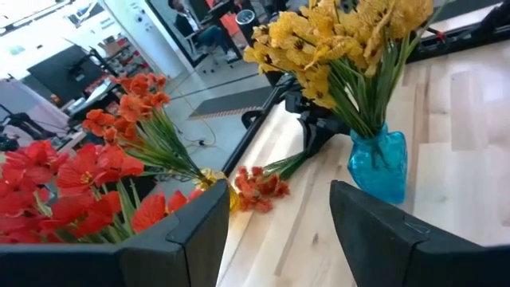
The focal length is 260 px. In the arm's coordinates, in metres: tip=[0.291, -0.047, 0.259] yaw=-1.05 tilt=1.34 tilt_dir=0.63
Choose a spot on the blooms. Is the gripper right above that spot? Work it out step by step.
Blooms: at (259, 187)
Where the gripper would land: below the image
Gap right in the image ≈ -0.130 m
Gap up in the image ≈ 0.297 m
Image right, in the arm's axes = (cos(yaw), sin(yaw)) = (cos(-1.05), sin(-1.05)) = (0.498, -0.867)
Image up, in the arm's axes = (-sin(yaw), cos(yaw)) = (0.867, 0.498)
Move = gap right * image right + gap up * image up = -0.130 * (0.498, -0.867) + 0.297 * (0.867, 0.498) = (0.193, 0.261) m
Target = tip + move = (0.291, -0.047) + (0.193, 0.261) = (0.484, 0.214) m
Length of the move = sqrt(0.193^2 + 0.261^2) = 0.325 m
Lined up (within 0.02 m)? 0.325 >= 0.02, so no
